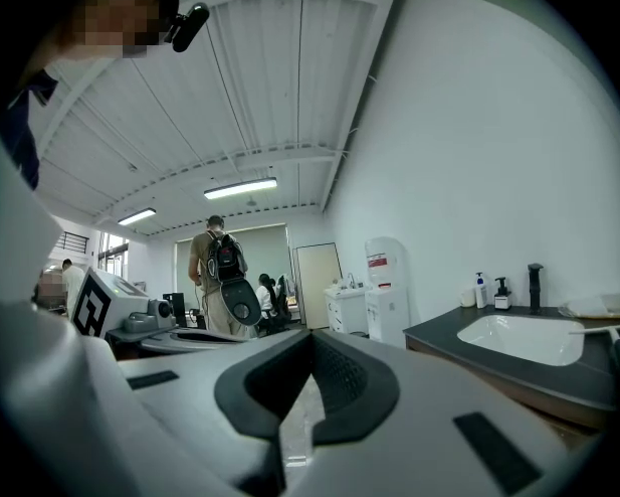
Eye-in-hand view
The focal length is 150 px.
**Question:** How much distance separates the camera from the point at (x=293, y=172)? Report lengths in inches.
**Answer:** about 106.2 inches

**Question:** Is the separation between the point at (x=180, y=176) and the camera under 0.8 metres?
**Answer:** no

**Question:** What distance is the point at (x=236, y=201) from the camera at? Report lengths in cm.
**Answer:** about 329.8 centimetres

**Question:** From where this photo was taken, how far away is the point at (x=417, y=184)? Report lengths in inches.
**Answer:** about 36.6 inches

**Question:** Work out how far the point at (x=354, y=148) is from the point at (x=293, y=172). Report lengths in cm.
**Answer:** about 124.5 centimetres

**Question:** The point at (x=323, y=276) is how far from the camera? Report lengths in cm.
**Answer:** about 342.9 centimetres

